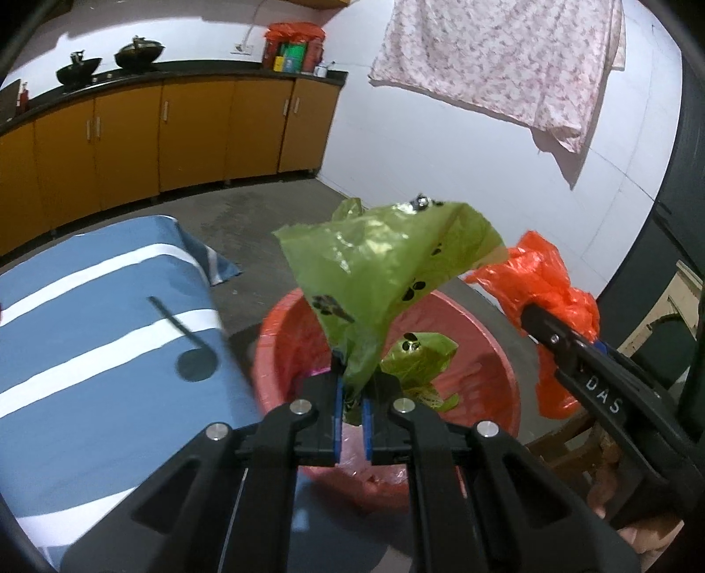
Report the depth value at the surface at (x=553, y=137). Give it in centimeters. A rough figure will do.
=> 76
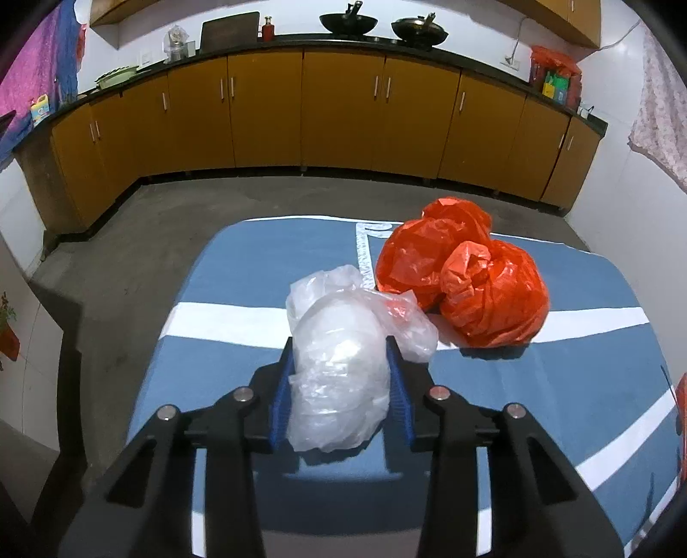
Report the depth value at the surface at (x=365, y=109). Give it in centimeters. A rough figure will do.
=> 106
